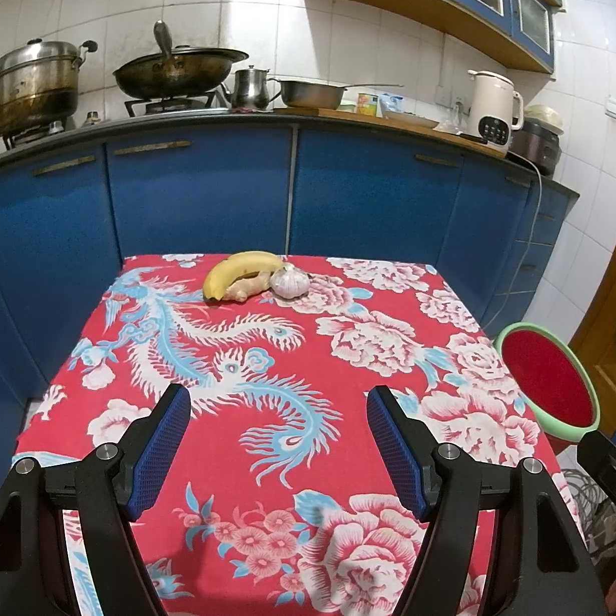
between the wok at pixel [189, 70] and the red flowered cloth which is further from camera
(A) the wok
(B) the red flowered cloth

A

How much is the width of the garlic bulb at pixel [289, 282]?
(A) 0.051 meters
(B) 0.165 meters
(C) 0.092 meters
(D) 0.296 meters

A

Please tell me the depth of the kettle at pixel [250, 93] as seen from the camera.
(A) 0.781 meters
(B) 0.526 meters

A

